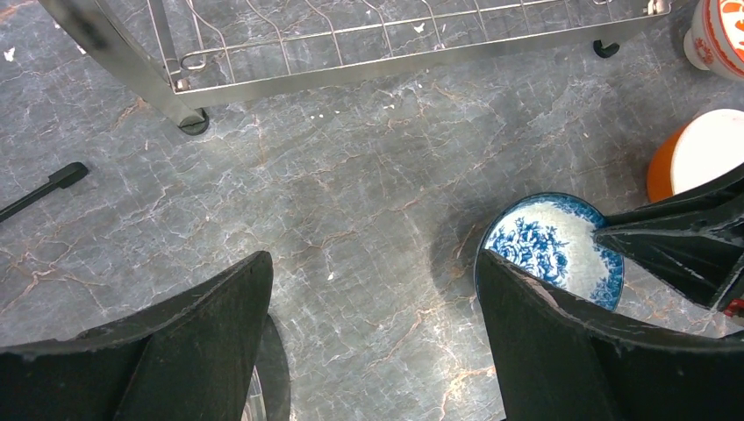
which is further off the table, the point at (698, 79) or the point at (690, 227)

The point at (690, 227)

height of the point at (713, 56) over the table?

About 0.032 m

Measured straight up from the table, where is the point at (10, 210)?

About 0.015 m

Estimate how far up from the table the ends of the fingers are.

About 0.164 m

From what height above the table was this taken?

About 0.312 m

